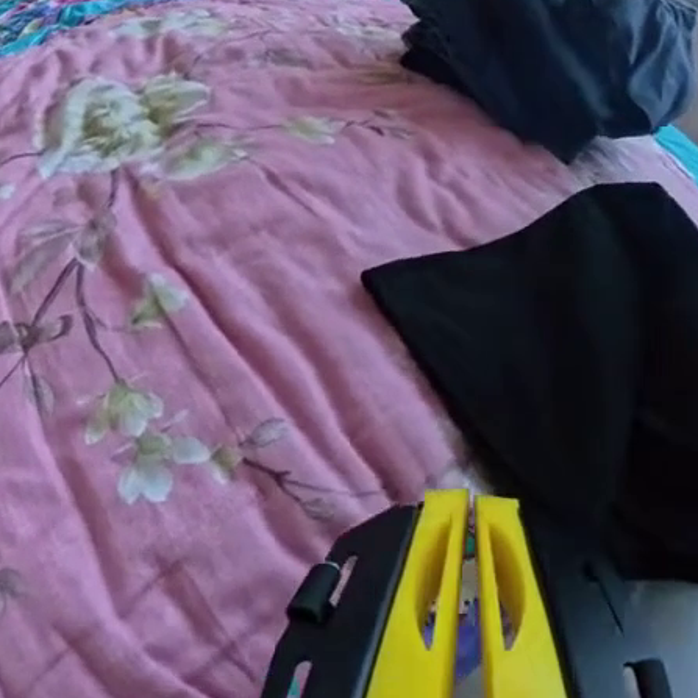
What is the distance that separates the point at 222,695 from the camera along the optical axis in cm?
19.5

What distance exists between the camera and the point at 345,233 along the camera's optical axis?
0.40 metres

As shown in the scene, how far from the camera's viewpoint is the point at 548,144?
2.044ft

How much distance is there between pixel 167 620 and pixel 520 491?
25.1 cm

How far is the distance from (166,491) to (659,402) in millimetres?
410

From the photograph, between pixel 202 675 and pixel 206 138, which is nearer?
pixel 202 675

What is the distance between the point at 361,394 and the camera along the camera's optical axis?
310 mm

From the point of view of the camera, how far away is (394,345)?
0.34m

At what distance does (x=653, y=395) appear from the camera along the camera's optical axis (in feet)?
1.13

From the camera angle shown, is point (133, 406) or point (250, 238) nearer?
point (133, 406)

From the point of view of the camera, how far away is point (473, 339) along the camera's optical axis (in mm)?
355

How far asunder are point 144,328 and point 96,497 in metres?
0.13

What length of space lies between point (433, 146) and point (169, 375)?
16.33 inches

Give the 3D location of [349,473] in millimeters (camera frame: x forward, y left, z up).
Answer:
(275, 2, -78)

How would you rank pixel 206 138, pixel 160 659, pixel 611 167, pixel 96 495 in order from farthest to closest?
pixel 611 167 → pixel 206 138 → pixel 96 495 → pixel 160 659

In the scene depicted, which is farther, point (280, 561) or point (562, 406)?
point (562, 406)

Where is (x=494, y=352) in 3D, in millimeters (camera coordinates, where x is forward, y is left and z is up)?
(352, -117, 0)

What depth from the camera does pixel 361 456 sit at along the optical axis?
0.935 ft

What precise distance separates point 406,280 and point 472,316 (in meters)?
0.06

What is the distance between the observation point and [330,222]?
0.41 m

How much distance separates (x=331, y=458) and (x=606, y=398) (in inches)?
9.30

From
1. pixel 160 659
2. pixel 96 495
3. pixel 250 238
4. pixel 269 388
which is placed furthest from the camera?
pixel 250 238

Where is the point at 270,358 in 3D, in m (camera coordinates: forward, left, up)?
(0.321, 0.055, -0.005)
